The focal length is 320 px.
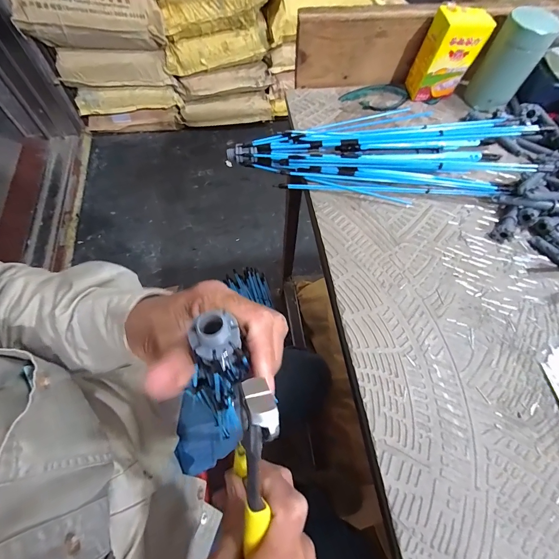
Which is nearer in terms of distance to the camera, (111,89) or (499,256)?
(499,256)

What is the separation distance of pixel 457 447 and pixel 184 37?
147.0cm

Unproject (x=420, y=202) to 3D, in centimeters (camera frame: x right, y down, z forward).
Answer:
(17.8, -9.7, 39.5)

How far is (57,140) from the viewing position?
1.365m

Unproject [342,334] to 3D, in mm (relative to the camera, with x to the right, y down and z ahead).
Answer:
(65, 56, 324)

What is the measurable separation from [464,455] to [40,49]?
5.371 ft

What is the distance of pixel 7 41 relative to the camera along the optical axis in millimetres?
1082

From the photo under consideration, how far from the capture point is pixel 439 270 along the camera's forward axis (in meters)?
0.356

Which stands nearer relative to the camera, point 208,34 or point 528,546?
point 528,546

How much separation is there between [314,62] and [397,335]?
1.303 feet

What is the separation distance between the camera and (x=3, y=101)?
1.263 metres

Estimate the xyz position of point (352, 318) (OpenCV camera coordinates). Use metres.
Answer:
(0.076, 0.041, 0.327)

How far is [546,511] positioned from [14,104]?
185.8 centimetres

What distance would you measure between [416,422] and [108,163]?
151.6 centimetres

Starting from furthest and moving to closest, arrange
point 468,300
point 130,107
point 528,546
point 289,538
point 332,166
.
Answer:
point 130,107
point 332,166
point 468,300
point 528,546
point 289,538

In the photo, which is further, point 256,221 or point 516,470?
point 256,221

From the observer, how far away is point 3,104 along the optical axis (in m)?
1.265

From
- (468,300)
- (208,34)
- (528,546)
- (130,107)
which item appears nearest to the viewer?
(528,546)

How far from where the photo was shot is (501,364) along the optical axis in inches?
12.33

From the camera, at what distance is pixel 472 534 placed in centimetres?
25.4

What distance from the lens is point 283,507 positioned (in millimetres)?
170

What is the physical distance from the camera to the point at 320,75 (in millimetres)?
468

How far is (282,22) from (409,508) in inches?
56.72
